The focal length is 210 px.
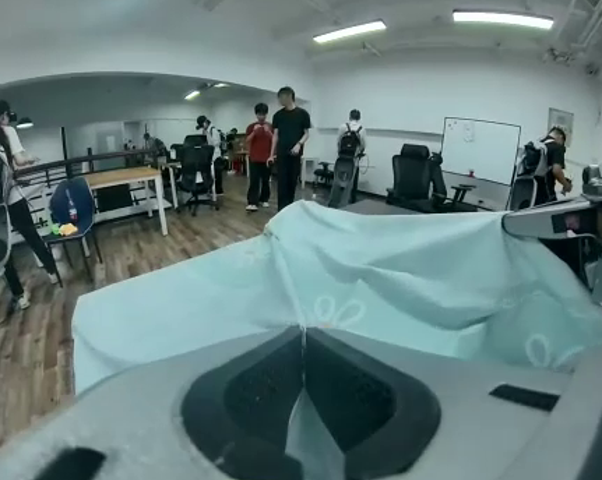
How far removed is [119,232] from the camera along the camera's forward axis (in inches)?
85.97

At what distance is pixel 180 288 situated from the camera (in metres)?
0.393

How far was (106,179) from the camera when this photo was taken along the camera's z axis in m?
1.732

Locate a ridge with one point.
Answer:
(414, 246)

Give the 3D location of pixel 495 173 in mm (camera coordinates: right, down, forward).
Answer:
(2910, -944, 2403)

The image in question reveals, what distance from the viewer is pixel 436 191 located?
242.8cm

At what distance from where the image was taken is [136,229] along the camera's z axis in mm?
2291

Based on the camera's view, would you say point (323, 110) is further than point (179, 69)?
Yes

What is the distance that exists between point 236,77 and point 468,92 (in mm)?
3967

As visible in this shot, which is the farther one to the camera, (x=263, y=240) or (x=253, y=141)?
(x=253, y=141)

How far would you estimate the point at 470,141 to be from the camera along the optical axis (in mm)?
2539

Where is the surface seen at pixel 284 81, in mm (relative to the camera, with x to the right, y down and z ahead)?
(-344, -3220, 3626)

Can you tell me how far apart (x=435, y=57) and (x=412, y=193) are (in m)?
2.759

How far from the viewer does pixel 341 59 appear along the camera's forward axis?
139.10 inches

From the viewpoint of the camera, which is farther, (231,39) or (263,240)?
(231,39)

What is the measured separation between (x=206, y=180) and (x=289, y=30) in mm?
3161

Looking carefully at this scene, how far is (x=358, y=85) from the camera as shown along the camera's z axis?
3.590 meters

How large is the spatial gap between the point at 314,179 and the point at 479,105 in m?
3.661
